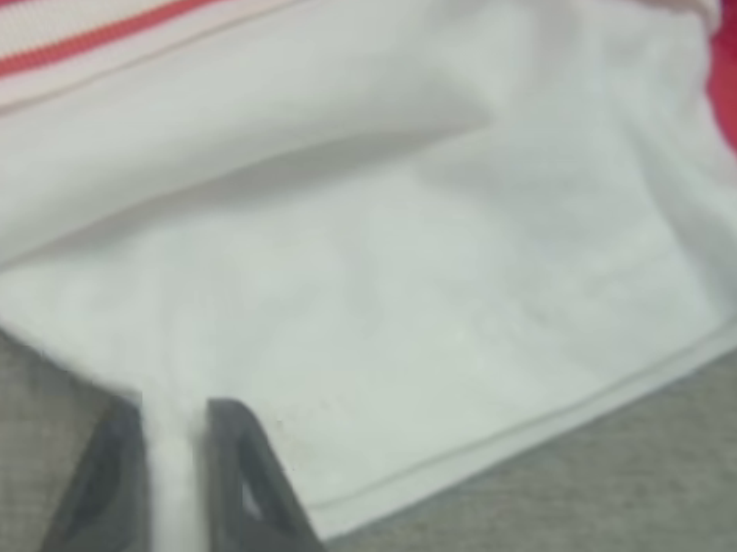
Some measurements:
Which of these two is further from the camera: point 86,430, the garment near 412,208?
garment near 412,208
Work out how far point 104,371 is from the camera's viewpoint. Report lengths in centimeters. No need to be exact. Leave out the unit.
9
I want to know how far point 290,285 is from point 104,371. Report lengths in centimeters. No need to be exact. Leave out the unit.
3
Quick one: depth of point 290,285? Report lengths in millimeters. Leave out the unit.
103
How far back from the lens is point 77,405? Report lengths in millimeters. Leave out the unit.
89
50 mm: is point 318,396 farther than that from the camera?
yes
